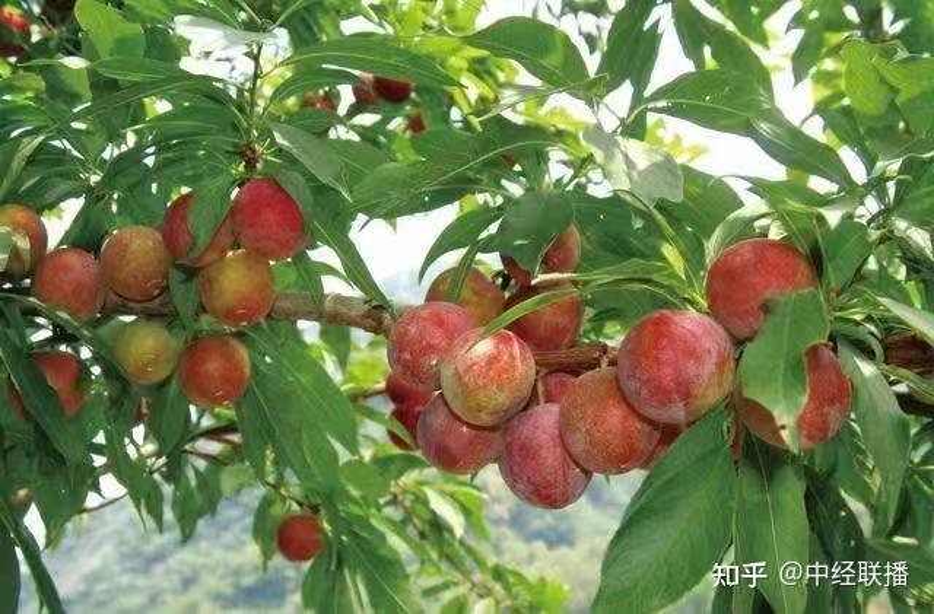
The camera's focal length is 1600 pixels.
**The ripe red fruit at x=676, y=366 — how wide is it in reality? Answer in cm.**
4.9 cm

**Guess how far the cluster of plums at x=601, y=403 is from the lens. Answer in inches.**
27.3 in

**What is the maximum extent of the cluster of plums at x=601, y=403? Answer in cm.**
19.2 cm

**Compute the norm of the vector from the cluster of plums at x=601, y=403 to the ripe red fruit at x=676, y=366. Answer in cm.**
5.4 cm

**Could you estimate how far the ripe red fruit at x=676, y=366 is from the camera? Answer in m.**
0.649 m

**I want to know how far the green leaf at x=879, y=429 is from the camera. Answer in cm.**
64.9 cm

